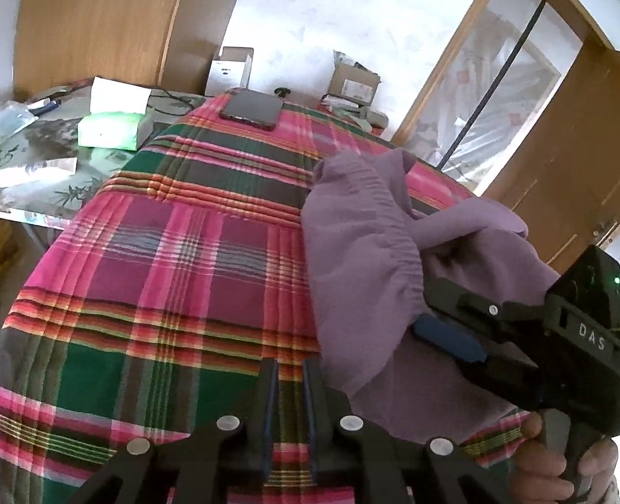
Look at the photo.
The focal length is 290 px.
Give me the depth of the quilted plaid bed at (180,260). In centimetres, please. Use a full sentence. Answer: The camera's distance to the quilted plaid bed at (180,260) comes out to 18.2 centimeters.
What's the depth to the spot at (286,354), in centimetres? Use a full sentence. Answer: Looking through the camera, the spot at (286,354) is about 16.8 centimeters away.
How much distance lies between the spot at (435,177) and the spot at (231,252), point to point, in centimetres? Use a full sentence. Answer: Taking depth into account, the spot at (435,177) and the spot at (231,252) are 47.7 centimeters apart.
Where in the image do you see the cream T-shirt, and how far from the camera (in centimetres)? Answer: I can't find the cream T-shirt in this picture.
